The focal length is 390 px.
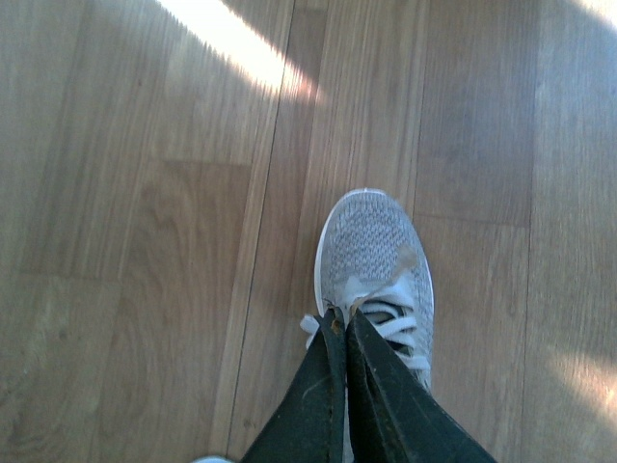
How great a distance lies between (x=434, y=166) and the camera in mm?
363

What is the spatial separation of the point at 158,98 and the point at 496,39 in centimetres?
34.9

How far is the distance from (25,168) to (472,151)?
45.5 cm

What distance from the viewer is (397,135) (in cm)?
37.0

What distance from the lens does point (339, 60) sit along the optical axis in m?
0.39

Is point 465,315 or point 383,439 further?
point 465,315

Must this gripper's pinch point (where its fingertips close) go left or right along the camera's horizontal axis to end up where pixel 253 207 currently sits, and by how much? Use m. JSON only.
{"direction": "left", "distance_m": 0.062}

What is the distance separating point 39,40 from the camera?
1.404 feet

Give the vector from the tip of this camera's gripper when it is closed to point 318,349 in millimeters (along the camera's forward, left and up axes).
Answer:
(-22, 7, -2)

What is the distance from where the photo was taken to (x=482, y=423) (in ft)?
1.06

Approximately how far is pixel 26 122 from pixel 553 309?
0.56 metres

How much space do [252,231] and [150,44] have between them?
0.781 feet

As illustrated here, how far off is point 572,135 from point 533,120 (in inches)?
1.46

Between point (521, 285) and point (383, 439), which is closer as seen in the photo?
point (383, 439)

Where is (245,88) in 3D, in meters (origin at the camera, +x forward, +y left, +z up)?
(0.394, 0.064, 0.152)

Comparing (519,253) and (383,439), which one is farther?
(519,253)

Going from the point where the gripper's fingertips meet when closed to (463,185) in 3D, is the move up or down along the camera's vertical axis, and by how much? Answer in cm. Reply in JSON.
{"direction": "up", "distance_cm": 6.9}

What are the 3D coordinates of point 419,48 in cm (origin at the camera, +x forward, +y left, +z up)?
(38.2, -11.2, 18.7)

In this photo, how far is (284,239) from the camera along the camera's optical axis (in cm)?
36.7

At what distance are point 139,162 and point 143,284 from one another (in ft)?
0.41

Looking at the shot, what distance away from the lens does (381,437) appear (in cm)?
6.6

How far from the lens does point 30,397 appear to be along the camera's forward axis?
35.7cm

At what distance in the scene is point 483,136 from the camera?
0.36m

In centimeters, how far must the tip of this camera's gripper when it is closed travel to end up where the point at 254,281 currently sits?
27.1

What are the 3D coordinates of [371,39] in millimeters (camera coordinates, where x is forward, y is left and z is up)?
(389, -65, 200)
